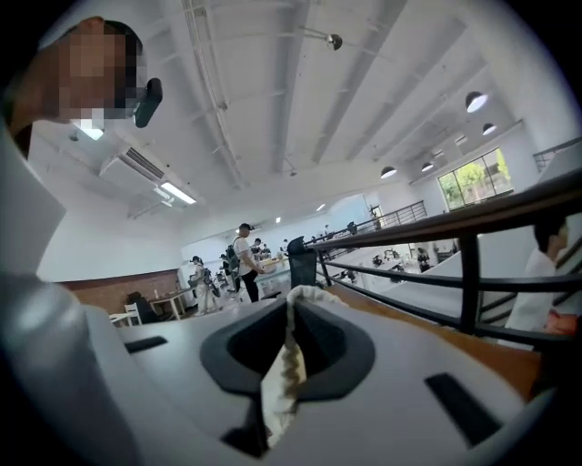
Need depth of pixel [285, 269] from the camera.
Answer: 2.09 metres
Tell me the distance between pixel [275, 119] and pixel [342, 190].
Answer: 3.26 metres
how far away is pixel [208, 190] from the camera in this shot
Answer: 3.71 metres
